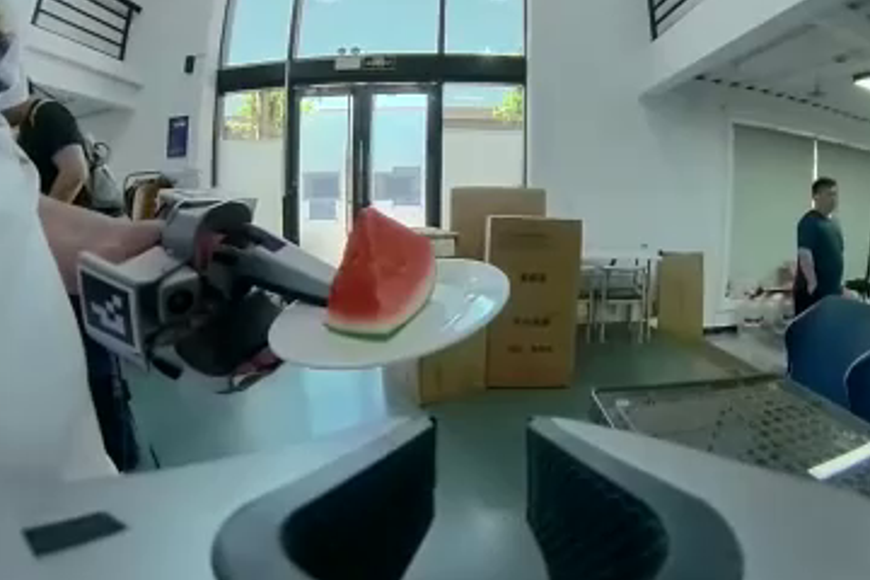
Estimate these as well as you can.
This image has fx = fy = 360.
- the watermelon grasp width: 5.5 cm
